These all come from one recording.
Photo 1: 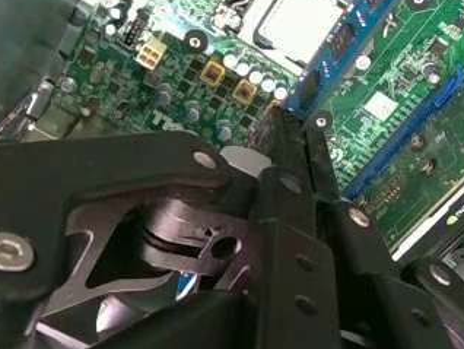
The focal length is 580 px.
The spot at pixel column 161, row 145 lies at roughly 11.5 centimetres from the camera.
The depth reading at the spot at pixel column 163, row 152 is 11.3 centimetres.
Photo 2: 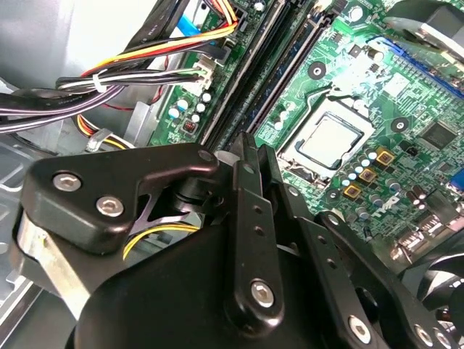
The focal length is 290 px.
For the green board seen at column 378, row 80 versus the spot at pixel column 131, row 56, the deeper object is the green board seen at column 378, row 80.
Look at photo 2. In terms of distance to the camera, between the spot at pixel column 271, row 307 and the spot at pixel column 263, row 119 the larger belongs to the spot at pixel column 263, row 119.
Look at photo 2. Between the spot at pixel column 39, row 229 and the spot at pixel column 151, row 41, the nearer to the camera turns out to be the spot at pixel column 39, row 229.
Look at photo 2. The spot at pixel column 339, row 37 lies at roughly 18.0 centimetres from the camera.
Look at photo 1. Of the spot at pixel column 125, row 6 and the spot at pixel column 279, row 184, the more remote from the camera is the spot at pixel column 125, row 6.
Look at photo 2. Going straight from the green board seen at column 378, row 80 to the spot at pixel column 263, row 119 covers 8.1 centimetres.
